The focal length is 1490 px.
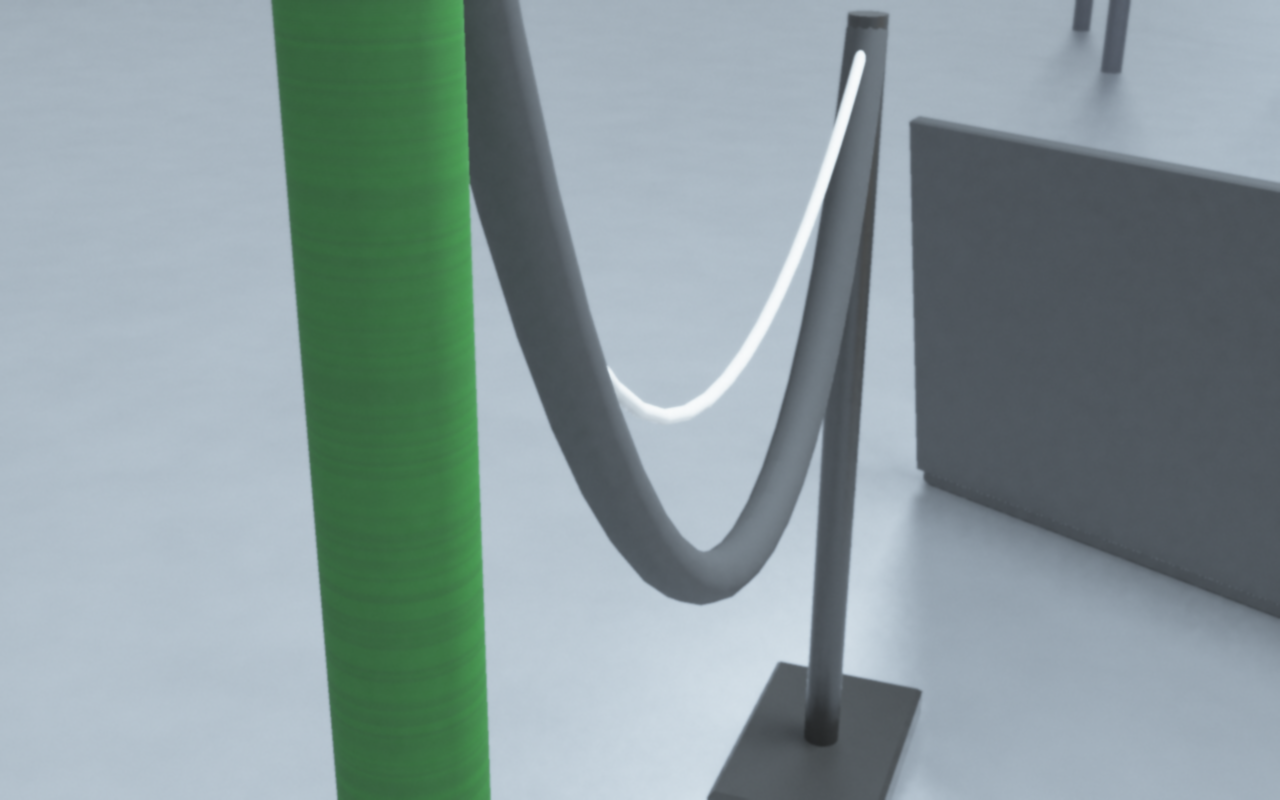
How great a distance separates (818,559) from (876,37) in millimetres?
185

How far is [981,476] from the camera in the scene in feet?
2.548

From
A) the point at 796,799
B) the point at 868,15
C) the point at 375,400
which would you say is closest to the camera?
the point at 375,400

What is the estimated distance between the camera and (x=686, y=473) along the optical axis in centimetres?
82.0

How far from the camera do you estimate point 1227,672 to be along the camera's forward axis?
2.098 feet

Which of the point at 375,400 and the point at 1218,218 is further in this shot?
the point at 1218,218

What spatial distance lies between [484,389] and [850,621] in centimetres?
33.7

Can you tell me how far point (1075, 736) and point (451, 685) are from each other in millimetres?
442

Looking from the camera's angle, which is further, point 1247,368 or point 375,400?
point 1247,368

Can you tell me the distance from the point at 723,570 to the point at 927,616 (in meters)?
0.336

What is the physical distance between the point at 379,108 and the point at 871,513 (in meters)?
0.624

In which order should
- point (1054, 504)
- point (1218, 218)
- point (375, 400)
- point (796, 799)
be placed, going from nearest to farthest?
point (375, 400) < point (796, 799) < point (1218, 218) < point (1054, 504)

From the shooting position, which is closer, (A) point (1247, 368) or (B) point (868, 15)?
(B) point (868, 15)

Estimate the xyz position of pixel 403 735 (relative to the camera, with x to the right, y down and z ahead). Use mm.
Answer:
(-34, 48, 213)

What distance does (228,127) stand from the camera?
1.633m

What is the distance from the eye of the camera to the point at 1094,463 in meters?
0.719

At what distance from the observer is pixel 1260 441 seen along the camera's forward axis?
649 millimetres

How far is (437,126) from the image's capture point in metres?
0.184

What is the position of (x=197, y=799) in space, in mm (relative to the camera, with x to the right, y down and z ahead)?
(-164, 148, 553)

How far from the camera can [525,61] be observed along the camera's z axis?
21.6 cm

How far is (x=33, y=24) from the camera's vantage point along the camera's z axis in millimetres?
2311

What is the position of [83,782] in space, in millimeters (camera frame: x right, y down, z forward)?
(-210, 144, 562)

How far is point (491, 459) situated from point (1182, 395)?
1.206ft
